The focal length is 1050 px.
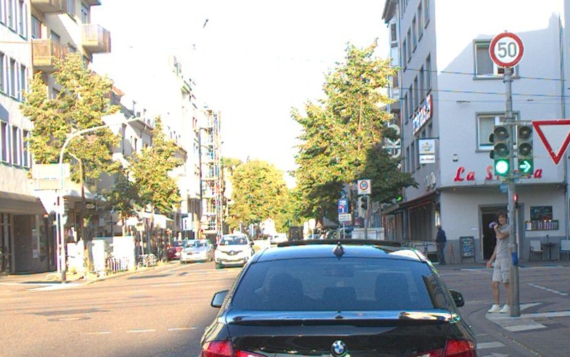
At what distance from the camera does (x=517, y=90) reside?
46.6 meters

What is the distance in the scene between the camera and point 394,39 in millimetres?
70378

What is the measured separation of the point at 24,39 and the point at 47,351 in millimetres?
40994

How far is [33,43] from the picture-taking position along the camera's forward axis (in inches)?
2154

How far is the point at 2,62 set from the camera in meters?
50.0

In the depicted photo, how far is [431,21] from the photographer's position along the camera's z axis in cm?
4877

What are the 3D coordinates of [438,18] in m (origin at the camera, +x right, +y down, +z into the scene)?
(6.88, -6.80, 46.89)

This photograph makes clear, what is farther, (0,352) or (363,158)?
(363,158)

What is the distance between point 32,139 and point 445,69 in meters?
18.2

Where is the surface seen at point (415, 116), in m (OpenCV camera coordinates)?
(7.20, -3.29, 57.66)

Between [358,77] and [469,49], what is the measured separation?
597cm

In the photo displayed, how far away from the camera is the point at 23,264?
53.2 metres

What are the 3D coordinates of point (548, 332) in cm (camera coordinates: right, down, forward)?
(368, 205, 1434)

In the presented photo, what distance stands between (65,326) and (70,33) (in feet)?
156

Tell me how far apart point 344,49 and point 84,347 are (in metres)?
36.4

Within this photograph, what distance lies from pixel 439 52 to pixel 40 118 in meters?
17.5

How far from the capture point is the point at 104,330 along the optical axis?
57.3ft

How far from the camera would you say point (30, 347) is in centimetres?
1492

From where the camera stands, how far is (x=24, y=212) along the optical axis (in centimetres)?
4940
